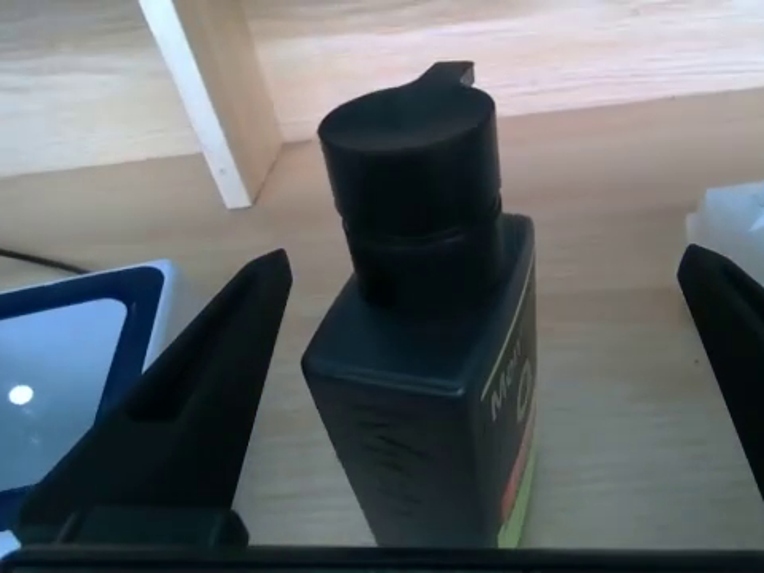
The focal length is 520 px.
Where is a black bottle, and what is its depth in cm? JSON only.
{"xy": [422, 350], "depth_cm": 9.5}
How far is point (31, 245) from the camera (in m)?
0.336
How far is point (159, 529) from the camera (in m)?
0.057
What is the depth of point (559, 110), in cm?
38.6
